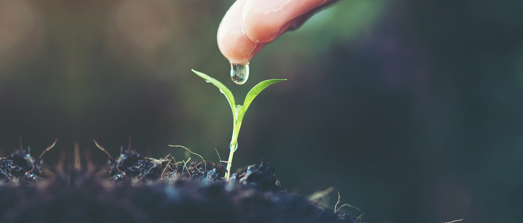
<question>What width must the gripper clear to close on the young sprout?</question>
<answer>32 millimetres</answer>
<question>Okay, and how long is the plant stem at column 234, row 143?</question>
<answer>23 millimetres</answer>
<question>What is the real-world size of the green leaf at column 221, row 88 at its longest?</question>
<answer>20 millimetres</answer>
